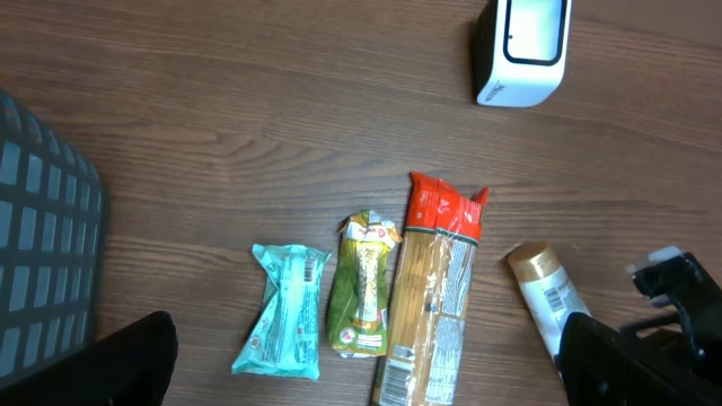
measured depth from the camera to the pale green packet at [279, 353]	34 cm
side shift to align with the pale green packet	left by 8 cm
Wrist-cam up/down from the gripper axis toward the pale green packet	down
